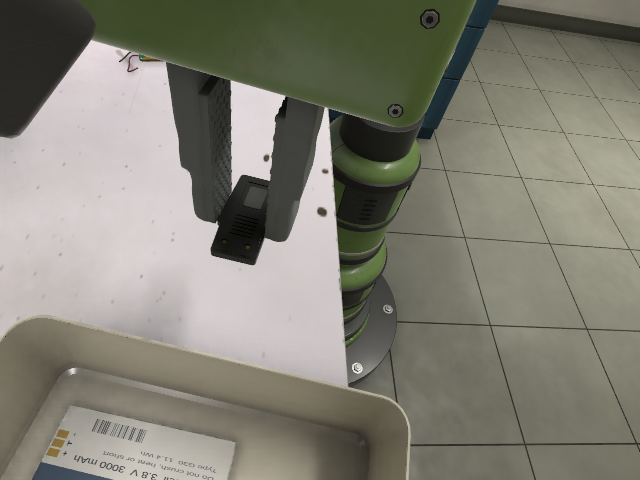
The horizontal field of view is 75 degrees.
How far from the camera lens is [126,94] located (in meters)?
0.367

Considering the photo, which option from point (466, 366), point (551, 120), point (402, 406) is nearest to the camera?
point (402, 406)

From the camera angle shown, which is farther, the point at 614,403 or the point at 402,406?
the point at 614,403

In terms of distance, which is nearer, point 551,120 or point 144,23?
point 144,23

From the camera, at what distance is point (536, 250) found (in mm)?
1363

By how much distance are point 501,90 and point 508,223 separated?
0.823 meters

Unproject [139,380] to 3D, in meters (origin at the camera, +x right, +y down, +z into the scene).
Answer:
(-0.099, 0.077, 0.228)

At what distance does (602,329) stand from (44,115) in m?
1.421

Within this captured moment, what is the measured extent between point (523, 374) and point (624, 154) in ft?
4.064

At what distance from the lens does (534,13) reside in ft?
7.584

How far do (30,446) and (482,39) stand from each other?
2.486 meters

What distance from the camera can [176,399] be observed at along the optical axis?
227mm

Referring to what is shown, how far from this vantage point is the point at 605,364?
1.154 meters

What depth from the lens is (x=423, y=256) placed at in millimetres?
1273

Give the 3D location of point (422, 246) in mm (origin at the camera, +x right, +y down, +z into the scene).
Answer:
(319, 20, 1296)

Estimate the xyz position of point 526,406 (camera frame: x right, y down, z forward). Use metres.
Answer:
(0.518, 0.418, 1.047)

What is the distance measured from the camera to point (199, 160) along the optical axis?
0.529 ft

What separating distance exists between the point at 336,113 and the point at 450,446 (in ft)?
3.562

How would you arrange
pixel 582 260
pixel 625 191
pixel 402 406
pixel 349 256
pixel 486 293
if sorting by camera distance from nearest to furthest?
pixel 349 256
pixel 402 406
pixel 486 293
pixel 582 260
pixel 625 191

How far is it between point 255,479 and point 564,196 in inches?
65.15

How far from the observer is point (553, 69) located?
2.108 meters

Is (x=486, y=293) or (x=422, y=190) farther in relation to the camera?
(x=422, y=190)

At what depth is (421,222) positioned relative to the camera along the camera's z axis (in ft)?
4.441
